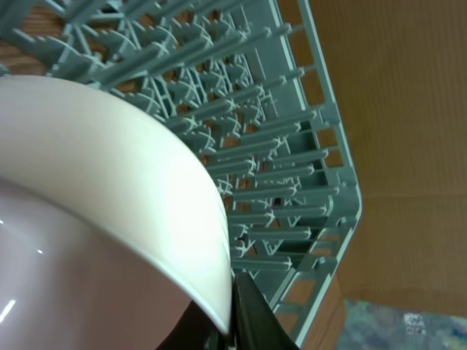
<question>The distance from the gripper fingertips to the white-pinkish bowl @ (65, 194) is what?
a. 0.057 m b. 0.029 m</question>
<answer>a</answer>
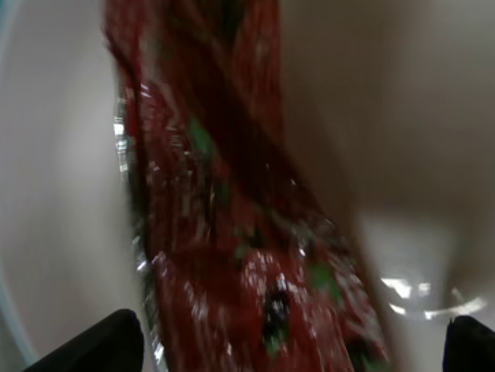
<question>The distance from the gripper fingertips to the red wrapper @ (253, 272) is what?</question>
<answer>0.016 m</answer>
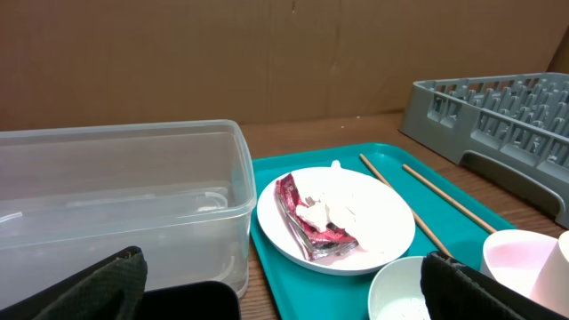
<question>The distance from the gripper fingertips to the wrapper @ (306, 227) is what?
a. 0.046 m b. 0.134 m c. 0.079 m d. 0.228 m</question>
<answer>d</answer>
